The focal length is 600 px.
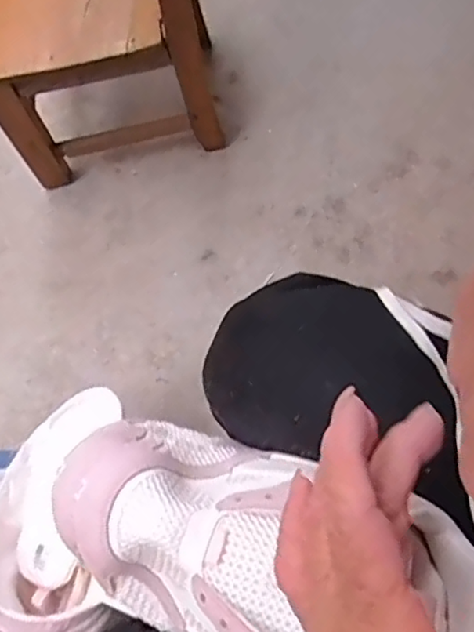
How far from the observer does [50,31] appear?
667 millimetres

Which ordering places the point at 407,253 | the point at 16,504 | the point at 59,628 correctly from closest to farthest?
1. the point at 59,628
2. the point at 16,504
3. the point at 407,253

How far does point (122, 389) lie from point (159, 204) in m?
0.264

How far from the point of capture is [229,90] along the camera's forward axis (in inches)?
36.32

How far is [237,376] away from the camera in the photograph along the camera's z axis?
37.7 cm

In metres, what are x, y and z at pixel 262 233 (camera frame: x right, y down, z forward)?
(0.036, -0.120, 0.850)

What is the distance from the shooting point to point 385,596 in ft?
0.586

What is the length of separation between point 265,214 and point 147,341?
24.0 cm

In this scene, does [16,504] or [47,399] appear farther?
[47,399]

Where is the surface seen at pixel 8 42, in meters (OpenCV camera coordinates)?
(-0.259, -0.310, 0.670)

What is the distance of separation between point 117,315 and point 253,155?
305mm

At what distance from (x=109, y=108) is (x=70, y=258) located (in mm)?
253

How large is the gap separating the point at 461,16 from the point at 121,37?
0.691 m

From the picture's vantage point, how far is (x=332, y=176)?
0.878 metres

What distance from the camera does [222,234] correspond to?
85.0cm

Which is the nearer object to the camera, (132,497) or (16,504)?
(132,497)

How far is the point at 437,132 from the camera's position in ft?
2.798

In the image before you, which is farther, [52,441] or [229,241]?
[229,241]

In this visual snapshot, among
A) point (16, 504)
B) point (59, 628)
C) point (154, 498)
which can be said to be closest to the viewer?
point (154, 498)

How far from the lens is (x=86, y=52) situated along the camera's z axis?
26.35 inches

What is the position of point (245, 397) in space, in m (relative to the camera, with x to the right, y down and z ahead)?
(0.006, 0.047, 0.378)

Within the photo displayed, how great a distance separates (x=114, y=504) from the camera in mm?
341

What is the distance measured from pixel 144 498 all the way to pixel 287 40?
78.6 centimetres
